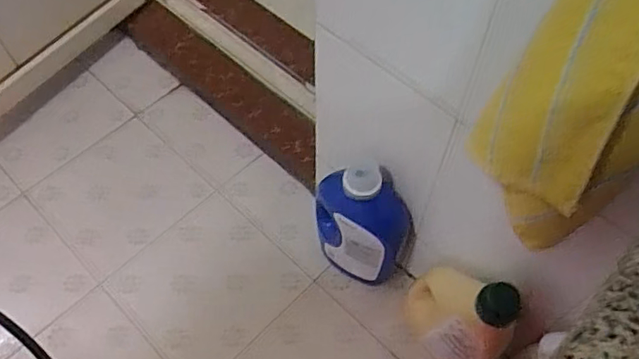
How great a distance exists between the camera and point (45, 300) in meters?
1.048

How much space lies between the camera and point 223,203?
3.855 feet

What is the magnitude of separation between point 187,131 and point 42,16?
0.421 meters

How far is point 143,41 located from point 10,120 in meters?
0.367

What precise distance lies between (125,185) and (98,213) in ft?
0.273

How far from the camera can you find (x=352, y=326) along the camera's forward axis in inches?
38.01

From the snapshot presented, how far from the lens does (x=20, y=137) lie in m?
1.249

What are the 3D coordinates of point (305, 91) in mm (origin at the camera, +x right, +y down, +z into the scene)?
(-31, -198, 1198)

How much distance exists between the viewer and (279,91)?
1262 mm

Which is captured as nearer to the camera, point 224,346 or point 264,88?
point 224,346

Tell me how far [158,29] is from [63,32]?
0.731 feet

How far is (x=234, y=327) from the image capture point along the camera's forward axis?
100.7 centimetres

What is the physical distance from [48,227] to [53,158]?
18.8cm

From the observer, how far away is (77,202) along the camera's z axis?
1.162 metres

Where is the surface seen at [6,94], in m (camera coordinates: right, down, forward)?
(-0.705, -0.192, 1.198)

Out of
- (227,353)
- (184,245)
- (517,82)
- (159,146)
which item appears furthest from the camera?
(159,146)

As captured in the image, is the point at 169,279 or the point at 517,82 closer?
the point at 517,82

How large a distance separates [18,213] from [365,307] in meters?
0.775

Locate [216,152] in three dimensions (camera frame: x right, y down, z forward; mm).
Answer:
(-237, -63, 1228)

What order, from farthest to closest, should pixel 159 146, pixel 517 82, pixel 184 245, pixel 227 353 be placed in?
pixel 159 146, pixel 184 245, pixel 227 353, pixel 517 82

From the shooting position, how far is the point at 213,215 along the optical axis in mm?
1156

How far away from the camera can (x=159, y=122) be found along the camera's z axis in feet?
4.232

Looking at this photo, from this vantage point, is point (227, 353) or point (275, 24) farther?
point (275, 24)
